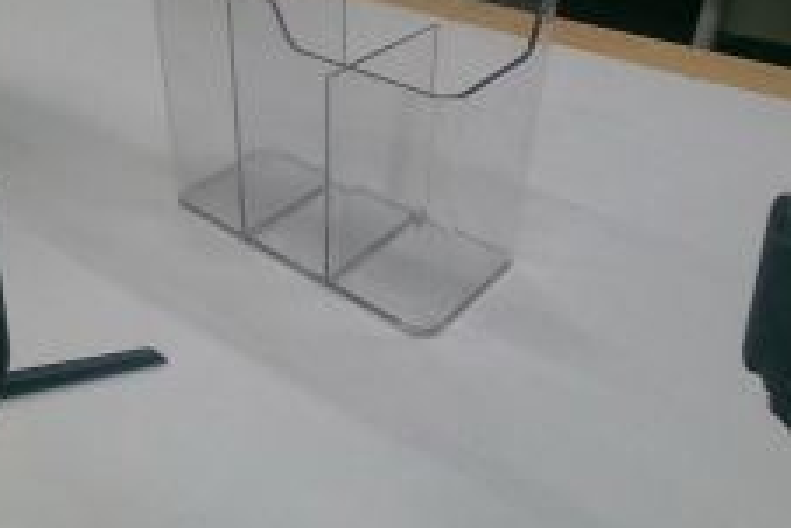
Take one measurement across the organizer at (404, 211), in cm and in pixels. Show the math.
Actual size ≈ 13.2 cm
Opposite edges: (169, 92), (528, 171)
Size in the image = √((528 - 169)² + (171 - 92)²) = 368 px
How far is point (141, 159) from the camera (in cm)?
34.8
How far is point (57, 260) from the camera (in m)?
0.28
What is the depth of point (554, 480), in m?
0.20
